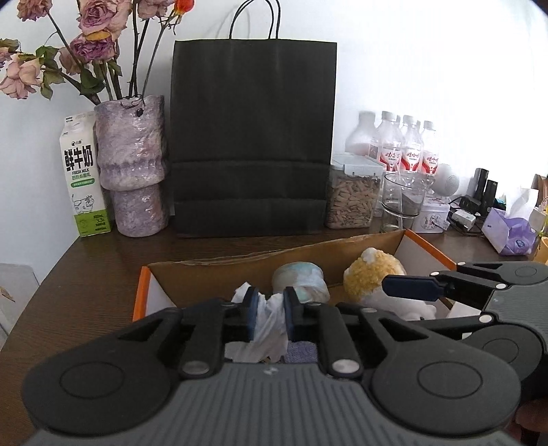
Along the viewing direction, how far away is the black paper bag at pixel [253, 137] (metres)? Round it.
0.37 metres
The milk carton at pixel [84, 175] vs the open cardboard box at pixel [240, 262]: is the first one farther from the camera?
Yes
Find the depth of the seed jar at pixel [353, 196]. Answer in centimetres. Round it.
44 centimetres
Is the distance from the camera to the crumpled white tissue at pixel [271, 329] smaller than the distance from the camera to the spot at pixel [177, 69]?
Yes
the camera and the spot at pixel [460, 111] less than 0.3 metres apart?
No
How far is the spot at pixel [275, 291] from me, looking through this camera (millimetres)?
254 millimetres
